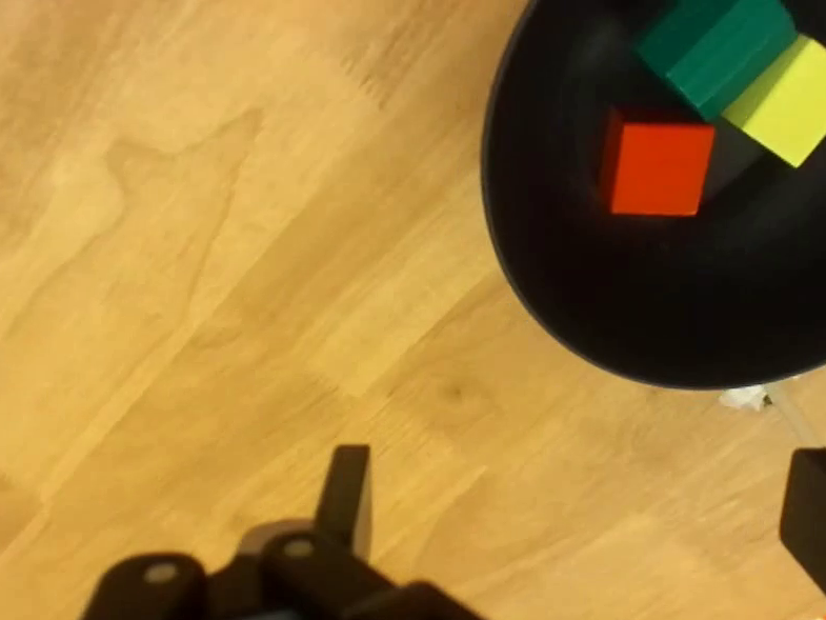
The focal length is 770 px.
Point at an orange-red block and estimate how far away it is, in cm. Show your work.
Position in the image: (659, 167)
Endpoints: (611, 167), (707, 171)
Apparent size = √((707 - 611)² + (171 - 167)²) = 96 px
Actual size ≈ 3.5 cm
Distance = focal length × actual size / apparent size = 770 × 3.5 / 96 = 28.1 cm
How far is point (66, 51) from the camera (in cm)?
28.5
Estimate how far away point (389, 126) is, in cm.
30.0
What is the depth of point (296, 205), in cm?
31.7
